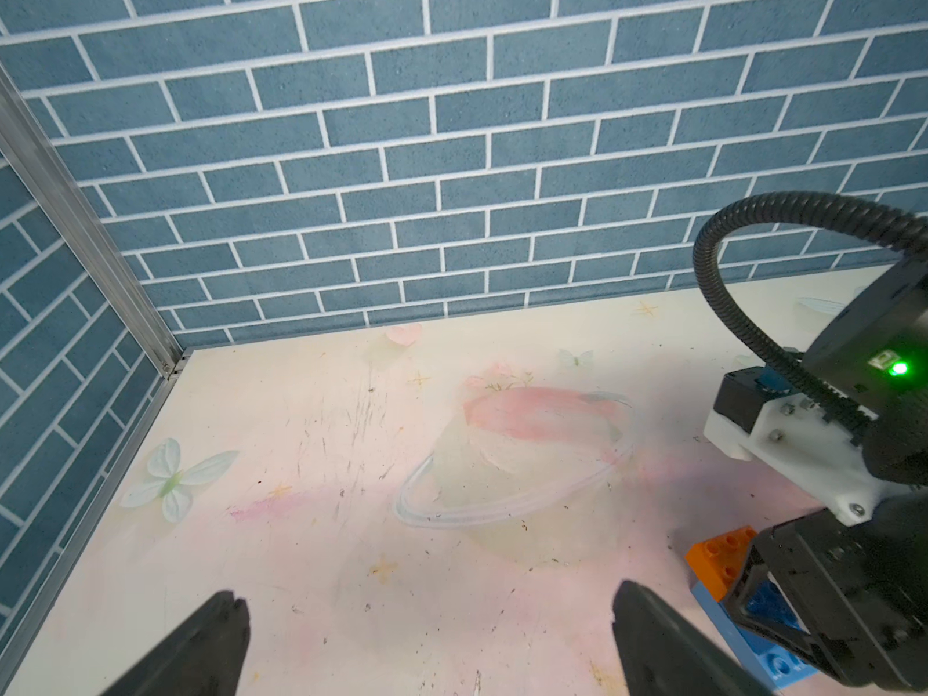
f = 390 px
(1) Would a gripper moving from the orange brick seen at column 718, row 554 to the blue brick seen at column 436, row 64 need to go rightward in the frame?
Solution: no
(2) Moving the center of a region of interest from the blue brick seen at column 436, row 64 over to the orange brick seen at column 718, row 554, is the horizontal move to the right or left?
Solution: right
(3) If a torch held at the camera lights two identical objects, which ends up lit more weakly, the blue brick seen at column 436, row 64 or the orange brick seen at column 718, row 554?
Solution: the blue brick
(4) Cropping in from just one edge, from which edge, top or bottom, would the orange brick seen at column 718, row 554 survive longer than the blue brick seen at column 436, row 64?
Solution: top
